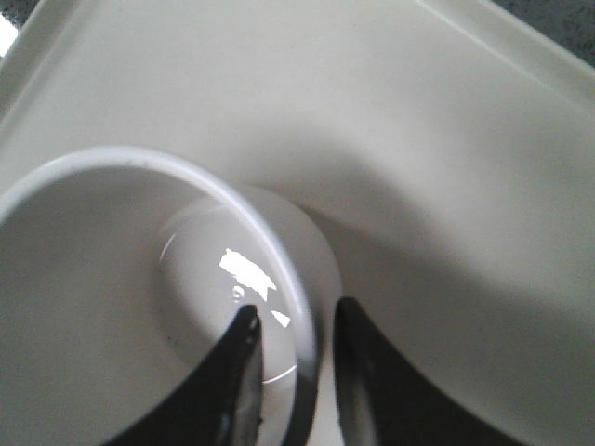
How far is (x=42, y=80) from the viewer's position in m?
0.217

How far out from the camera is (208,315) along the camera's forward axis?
0.621 feet

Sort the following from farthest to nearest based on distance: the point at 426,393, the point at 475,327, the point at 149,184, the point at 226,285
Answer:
the point at 226,285 → the point at 475,327 → the point at 149,184 → the point at 426,393

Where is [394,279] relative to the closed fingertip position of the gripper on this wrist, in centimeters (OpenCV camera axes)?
(3.5, -0.6, 5.9)

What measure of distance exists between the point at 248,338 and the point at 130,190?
0.073 m

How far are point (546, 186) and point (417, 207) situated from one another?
0.145 feet

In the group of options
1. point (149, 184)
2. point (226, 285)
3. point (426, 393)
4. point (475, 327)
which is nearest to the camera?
point (426, 393)

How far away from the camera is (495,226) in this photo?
167mm

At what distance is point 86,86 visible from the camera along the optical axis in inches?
8.32

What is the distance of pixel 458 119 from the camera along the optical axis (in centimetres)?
17.2

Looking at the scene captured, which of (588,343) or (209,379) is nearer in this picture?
(209,379)

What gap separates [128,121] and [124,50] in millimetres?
32

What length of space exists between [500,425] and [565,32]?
0.511 feet

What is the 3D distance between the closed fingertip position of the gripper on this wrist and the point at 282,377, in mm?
71

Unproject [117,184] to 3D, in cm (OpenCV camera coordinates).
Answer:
(-5.2, -0.8, 13.6)

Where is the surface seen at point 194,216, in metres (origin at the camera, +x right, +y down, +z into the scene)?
(-0.042, 0.002, 0.193)

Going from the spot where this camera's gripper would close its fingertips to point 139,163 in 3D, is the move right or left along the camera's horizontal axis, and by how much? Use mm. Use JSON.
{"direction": "left", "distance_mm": 42}

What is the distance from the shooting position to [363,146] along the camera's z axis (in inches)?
7.08

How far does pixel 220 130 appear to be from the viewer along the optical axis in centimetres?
19.5

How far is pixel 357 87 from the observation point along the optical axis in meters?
0.181

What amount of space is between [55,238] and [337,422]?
12.3 centimetres

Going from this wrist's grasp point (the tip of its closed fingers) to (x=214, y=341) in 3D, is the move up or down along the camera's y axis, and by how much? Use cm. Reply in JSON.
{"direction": "down", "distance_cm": 2.0}

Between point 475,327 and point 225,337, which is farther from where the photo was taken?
point 475,327

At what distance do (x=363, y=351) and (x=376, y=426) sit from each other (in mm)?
18

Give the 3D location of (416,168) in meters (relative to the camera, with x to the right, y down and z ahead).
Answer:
(0.046, -0.017, 0.175)

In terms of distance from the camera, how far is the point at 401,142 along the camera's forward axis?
0.176 meters

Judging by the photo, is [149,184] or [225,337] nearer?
[225,337]
